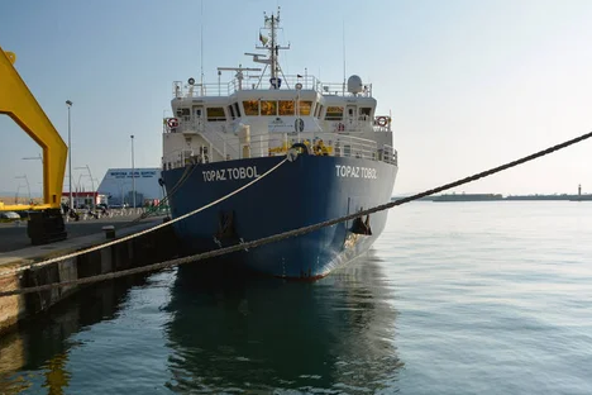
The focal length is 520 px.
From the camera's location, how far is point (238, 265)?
14903 millimetres

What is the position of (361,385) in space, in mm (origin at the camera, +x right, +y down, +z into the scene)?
(898, 2584, 7142)

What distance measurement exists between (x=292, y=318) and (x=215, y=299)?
10.4 ft

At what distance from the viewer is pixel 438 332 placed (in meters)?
9.84

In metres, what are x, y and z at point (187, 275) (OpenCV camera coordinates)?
(-3.67, 2.65, 17.97)

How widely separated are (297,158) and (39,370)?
710 centimetres

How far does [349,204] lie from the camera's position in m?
14.4

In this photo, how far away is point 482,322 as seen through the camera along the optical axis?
415 inches

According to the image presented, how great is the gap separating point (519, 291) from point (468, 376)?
306 inches

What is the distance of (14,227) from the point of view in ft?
97.7

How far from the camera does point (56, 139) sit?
1588 cm

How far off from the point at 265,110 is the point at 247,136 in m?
4.83

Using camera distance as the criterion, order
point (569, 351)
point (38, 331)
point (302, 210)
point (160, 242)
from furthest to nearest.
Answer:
point (160, 242)
point (302, 210)
point (38, 331)
point (569, 351)

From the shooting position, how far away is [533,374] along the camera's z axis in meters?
7.34

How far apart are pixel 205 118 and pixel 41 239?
7852 millimetres

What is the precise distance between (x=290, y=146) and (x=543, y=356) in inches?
321

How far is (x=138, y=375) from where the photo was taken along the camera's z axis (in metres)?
7.60

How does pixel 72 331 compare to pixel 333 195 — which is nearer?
pixel 72 331

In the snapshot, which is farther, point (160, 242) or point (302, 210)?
point (160, 242)

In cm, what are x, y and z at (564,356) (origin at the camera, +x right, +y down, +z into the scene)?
(428, 253, 814)

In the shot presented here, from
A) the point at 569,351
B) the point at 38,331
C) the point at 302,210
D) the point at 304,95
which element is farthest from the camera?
the point at 304,95

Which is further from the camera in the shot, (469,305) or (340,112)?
(340,112)

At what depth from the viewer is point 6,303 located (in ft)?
33.5
